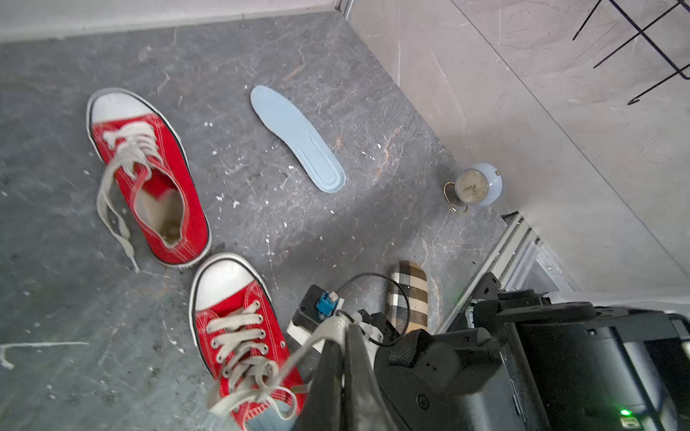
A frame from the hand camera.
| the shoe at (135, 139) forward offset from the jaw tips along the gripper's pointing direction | 241 mm |
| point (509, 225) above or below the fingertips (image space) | above |
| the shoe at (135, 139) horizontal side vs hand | left |
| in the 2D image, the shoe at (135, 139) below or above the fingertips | above |
